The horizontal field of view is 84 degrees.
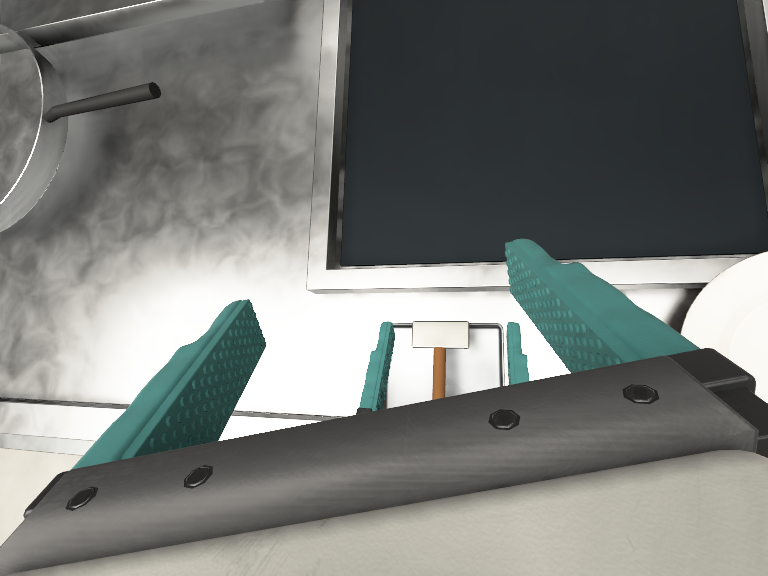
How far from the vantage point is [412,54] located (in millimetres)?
665

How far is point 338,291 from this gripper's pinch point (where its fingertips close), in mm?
428

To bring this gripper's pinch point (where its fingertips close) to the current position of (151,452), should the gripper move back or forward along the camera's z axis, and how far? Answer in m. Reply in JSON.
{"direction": "back", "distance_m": 0.081}

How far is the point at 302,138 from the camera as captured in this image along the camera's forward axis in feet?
2.277

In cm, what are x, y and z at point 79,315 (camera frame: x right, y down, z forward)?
(-52.5, 4.7, 73.5)

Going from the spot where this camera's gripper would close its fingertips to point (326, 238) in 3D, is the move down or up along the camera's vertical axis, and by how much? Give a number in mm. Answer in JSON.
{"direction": "up", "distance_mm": 75}

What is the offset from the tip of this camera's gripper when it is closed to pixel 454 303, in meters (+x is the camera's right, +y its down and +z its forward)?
(0.099, 0.018, 0.401)

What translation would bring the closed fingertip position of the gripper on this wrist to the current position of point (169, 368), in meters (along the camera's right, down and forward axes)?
(-0.067, 0.022, -0.049)

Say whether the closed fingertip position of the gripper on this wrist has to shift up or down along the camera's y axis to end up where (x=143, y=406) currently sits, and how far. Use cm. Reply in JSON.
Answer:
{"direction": "down", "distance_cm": 2.9}

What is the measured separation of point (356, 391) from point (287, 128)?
440 mm

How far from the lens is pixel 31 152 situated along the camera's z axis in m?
0.698

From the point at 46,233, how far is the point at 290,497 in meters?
0.957

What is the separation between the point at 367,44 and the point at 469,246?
379 millimetres

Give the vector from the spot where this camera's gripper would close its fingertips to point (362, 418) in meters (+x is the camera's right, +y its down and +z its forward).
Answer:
(-0.002, 0.019, -0.111)

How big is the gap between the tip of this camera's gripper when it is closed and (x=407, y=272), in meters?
0.391

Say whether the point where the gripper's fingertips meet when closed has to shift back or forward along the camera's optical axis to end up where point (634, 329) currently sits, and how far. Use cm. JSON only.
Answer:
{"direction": "back", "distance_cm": 8.8}

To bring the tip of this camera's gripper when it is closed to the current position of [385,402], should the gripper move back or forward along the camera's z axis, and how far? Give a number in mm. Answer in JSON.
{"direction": "forward", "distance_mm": 393}

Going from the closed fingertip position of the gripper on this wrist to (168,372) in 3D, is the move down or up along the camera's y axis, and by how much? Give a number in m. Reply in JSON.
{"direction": "down", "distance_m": 0.023}

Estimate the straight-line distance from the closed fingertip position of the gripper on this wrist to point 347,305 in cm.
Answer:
44.1

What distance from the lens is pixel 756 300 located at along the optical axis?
47.5cm
